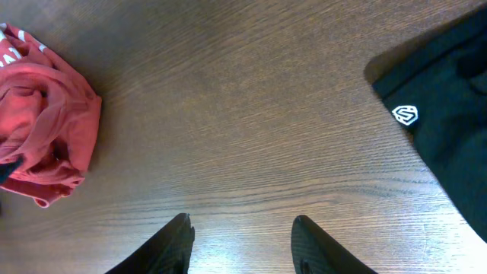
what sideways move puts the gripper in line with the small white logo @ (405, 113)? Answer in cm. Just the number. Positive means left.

-12.5

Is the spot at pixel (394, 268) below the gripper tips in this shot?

yes

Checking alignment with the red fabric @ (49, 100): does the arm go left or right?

left

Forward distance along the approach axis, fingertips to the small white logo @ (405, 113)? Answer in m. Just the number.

0.107

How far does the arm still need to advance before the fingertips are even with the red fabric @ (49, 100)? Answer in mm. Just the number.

218

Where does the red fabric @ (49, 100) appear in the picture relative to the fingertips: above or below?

above

